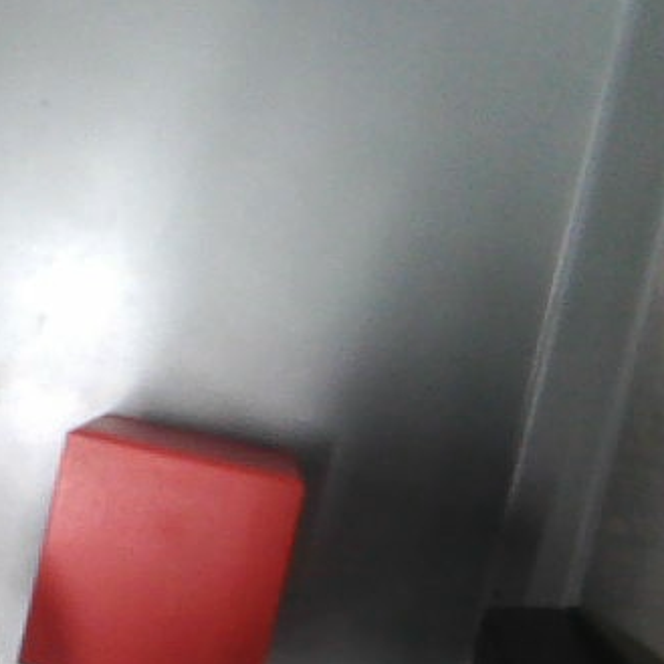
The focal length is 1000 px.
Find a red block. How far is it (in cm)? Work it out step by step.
Position in the image: (170, 523)
Opposite edges: (46, 533), (282, 589)
Apparent size = √((282 − 46)² + (589 − 533)²) = 243 px
Actual size ≈ 3.5 cm
Depth = focal length × actual size / apparent size = 1000 × 3.5 / 243 = 14.4 cm
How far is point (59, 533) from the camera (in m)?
0.146
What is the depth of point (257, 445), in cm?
17.8
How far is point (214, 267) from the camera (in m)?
0.177
